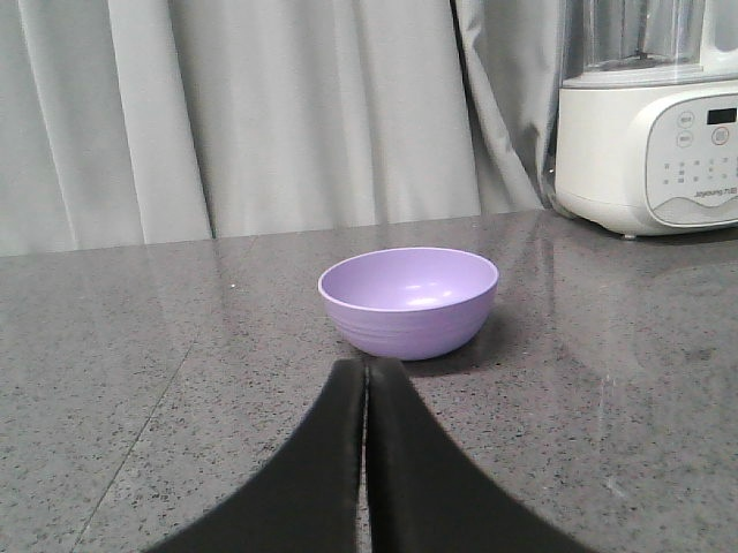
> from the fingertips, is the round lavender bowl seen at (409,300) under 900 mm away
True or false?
true
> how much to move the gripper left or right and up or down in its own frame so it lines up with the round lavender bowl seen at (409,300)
right by 38 mm / down by 136 mm
